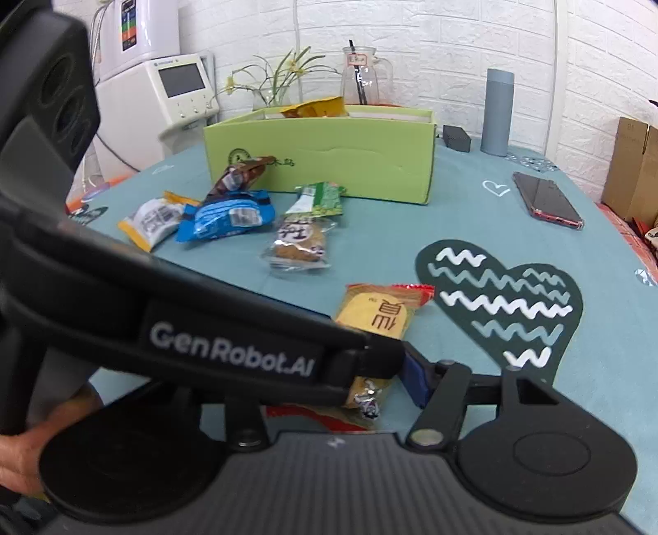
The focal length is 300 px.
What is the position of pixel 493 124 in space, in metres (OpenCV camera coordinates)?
(0.310, -0.298, 0.507)

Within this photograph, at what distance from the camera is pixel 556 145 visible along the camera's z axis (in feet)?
1.935

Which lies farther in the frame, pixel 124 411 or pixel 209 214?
pixel 209 214

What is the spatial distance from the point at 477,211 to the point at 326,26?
667 mm

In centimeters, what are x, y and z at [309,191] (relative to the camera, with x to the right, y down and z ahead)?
(-3.0, -8.3, 29.9)

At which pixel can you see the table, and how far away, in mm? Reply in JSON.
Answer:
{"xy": [472, 230], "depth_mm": 277}

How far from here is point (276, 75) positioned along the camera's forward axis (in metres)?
0.607

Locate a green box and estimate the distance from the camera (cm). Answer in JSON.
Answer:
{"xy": [324, 153], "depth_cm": 31.5}

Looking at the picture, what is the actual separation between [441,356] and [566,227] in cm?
26.3

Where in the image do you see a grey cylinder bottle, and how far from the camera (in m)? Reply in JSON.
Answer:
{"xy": [498, 111], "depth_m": 0.487}

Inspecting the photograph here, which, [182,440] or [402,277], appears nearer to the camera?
[182,440]

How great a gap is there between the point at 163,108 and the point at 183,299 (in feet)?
2.766

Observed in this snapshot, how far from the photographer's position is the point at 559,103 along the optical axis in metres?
0.523

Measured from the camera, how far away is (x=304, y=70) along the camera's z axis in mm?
617

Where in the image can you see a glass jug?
(364,78)

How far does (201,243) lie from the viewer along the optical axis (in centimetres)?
27.2

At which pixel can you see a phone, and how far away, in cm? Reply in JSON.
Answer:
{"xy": [549, 199], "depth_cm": 33.1}

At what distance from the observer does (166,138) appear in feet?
2.292

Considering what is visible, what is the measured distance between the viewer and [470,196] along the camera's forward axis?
34.4 centimetres

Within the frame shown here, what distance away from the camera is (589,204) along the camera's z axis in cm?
34.2

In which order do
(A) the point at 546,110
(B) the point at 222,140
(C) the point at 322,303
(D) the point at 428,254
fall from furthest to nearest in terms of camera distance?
(A) the point at 546,110, (B) the point at 222,140, (D) the point at 428,254, (C) the point at 322,303

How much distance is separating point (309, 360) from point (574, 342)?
194 mm
